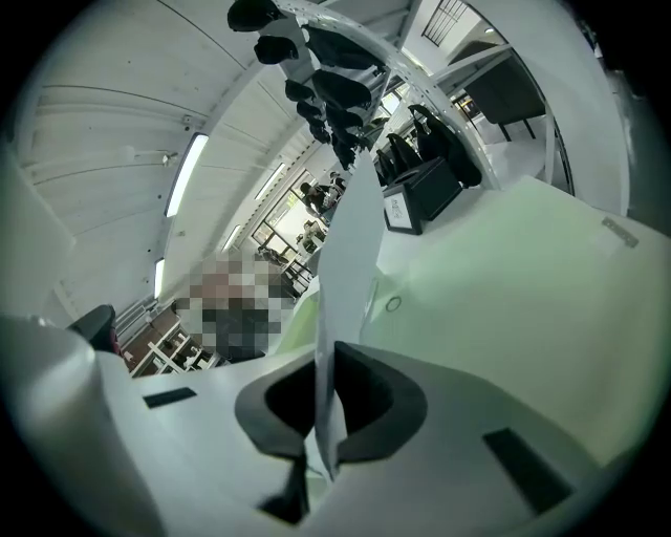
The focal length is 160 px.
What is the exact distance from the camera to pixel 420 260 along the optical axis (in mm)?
255

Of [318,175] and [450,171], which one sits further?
[318,175]

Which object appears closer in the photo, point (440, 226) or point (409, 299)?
point (409, 299)

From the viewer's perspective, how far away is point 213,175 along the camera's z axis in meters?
2.154

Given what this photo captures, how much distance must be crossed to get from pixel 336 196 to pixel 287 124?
2095 millimetres

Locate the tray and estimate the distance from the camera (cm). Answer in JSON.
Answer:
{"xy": [428, 193], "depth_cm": 29.3}

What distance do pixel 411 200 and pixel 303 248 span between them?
3766mm

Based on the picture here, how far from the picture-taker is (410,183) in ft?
0.945

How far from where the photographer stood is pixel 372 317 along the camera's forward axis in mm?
247

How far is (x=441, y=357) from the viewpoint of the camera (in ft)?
0.400

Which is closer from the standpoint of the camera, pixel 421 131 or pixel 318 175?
pixel 421 131

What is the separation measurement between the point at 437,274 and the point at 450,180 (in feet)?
0.816

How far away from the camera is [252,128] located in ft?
6.497

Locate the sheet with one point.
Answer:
(351, 242)

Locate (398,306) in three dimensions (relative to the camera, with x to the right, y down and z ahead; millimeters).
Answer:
(96, 63, 219)

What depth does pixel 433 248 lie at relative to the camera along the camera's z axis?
25.1 centimetres

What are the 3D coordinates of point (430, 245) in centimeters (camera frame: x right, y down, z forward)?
(17.7, -3.4, 26.2)

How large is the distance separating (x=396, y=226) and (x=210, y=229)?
4601 millimetres

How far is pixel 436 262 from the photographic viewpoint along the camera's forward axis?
0.221 m
